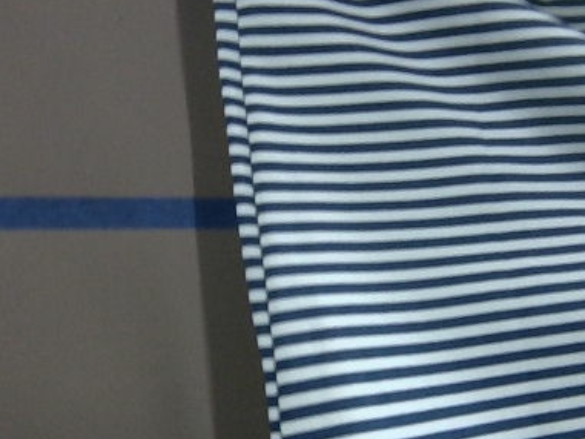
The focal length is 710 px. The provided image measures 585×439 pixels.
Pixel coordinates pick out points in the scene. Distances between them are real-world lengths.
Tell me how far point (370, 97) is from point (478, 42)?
0.042 metres

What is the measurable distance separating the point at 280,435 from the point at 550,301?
0.092 metres

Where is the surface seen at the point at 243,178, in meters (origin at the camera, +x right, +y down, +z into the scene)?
(-0.014, -0.012, 0.209)

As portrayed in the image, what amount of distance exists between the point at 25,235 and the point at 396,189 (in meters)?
0.108

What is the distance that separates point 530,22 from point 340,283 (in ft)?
0.356

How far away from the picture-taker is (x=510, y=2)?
0.240 meters

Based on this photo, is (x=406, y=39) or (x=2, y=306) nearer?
(x=2, y=306)

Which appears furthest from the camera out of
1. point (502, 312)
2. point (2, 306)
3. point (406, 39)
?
point (406, 39)

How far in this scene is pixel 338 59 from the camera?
226 mm

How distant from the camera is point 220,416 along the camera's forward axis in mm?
191

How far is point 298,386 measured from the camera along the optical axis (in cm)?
19.0

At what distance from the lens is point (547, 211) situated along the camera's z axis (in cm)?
22.6

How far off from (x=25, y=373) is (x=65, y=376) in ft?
0.034

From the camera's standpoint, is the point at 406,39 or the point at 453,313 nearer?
the point at 453,313

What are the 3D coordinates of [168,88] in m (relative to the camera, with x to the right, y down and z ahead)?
(-0.038, -0.040, 0.221)

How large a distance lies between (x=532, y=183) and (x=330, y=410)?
9.8 cm

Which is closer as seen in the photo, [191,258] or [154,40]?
[191,258]

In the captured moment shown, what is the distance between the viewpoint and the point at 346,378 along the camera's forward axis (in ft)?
0.631

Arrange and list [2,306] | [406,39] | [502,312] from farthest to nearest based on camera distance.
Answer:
[406,39]
[502,312]
[2,306]

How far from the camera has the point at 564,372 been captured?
21.0cm

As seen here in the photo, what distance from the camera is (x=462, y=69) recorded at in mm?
234

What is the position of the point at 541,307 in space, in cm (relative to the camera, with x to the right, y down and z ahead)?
(7.5, 2.7, 21.5)

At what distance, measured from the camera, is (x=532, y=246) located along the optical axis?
8.69 inches
